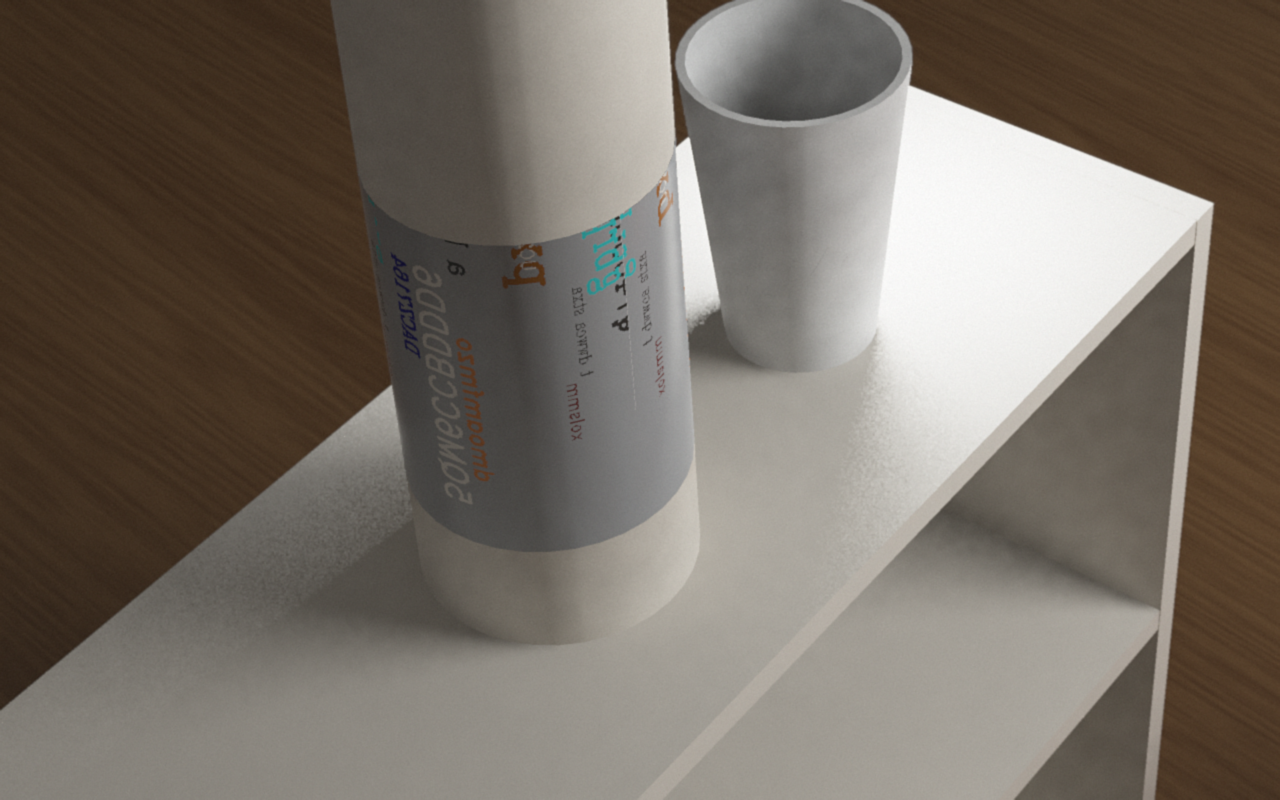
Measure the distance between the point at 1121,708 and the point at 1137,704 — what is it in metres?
0.01

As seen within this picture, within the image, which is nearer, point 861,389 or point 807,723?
point 861,389

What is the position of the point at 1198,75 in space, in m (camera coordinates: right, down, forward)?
(0.344, -0.200, 1.717)

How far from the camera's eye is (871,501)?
34.61 inches

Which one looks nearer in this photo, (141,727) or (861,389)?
(141,727)

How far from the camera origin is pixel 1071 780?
1.21m

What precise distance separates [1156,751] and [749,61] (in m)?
0.41

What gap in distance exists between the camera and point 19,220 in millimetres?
1679

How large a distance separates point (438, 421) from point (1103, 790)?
50.4cm

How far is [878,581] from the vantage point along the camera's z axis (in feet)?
3.69

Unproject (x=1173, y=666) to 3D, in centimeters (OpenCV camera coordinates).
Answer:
(26.0, 13.0, 135.9)

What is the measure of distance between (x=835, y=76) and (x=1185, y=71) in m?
0.86

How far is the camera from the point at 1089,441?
3.524 feet

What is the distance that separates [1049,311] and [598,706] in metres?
0.23

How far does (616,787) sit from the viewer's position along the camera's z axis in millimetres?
799

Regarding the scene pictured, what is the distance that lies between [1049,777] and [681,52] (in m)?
0.47

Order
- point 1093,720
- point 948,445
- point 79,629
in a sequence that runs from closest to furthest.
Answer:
1. point 948,445
2. point 1093,720
3. point 79,629

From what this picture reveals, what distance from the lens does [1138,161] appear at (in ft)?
5.44

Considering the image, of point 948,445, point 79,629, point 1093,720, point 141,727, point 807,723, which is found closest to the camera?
point 141,727

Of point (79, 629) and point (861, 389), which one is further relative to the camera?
point (79, 629)

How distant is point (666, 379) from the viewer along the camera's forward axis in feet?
2.62

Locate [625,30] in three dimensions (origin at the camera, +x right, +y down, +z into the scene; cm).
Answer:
(-0.4, -9.4, 71.1)

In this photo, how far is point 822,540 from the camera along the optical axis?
868 millimetres
